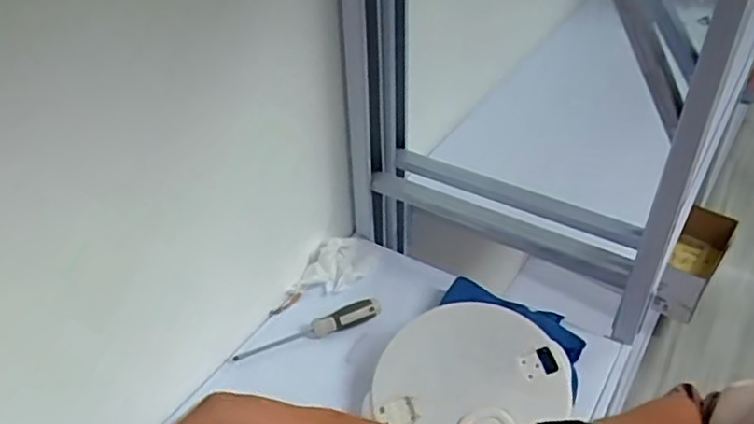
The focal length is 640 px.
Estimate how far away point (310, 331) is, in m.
0.782
